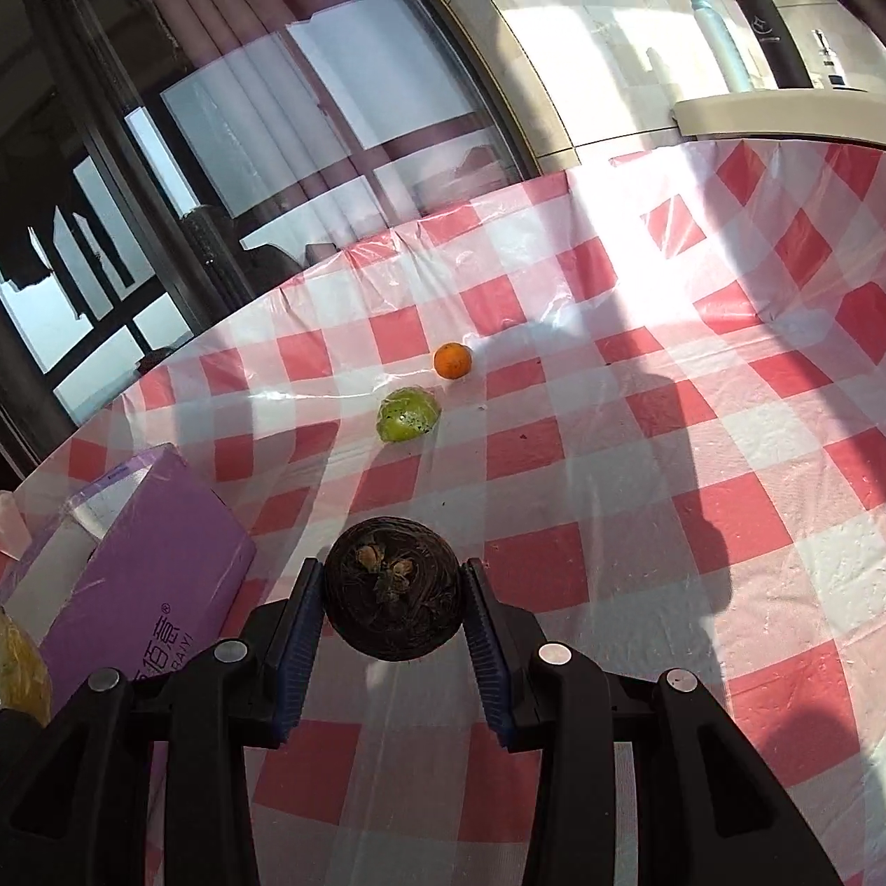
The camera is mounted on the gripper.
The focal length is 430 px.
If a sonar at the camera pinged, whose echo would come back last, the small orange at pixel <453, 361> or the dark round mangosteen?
The small orange
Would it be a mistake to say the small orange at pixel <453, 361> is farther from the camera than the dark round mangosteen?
No
